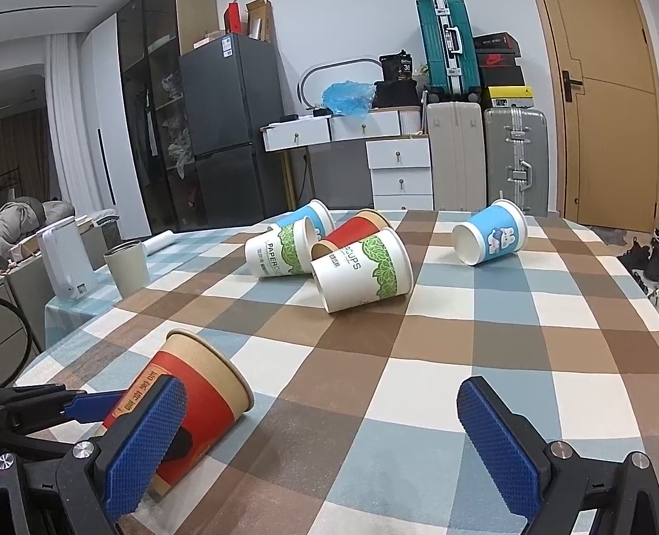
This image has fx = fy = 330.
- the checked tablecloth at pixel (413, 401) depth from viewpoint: 20.1 centimetres
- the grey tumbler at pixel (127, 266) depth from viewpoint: 55.9 centimetres
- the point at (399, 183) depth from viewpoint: 174.0 centimetres
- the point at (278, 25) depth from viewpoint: 198.3 centimetres
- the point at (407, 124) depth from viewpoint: 162.6 centimetres
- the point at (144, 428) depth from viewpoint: 7.4 centimetres
